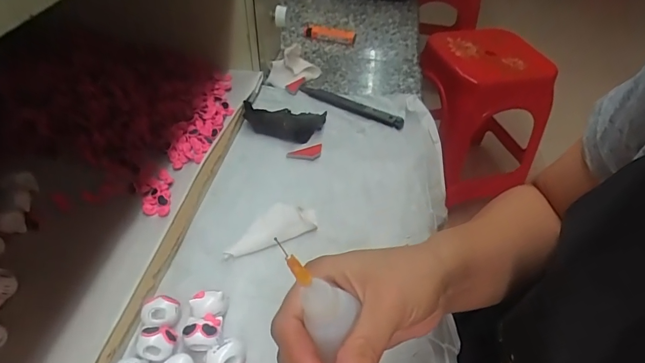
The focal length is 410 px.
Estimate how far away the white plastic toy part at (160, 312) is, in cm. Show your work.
Opposite edges: (140, 311), (180, 311)
Actual span: about 2.8 cm
Span in the image = 180 - 140 = 40 px
Depth = focal length * actual span / span in the image = 410 * 2.8 / 40 = 28.7 cm
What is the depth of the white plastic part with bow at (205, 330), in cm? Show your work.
Opposite edges: (181, 332), (222, 332)
Actual span: about 2.8 cm
Span in the image = 222 - 181 = 41 px
Depth = focal length * actual span / span in the image = 410 * 2.8 / 41 = 28.0 cm
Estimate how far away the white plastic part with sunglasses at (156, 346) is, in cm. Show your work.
Opposite edges: (136, 343), (176, 343)
Actual span: about 2.7 cm
Span in the image = 176 - 136 = 40 px
Depth = focal length * actual span / span in the image = 410 * 2.7 / 40 = 27.7 cm
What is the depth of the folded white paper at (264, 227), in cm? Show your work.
Opposite edges: (223, 253), (316, 217)
Actual span: about 8.6 cm
Span in the image = sqrt((316 - 223)^2 + (253 - 217)^2) = 100 px
Depth = focal length * actual span / span in the image = 410 * 8.6 / 100 = 35.3 cm
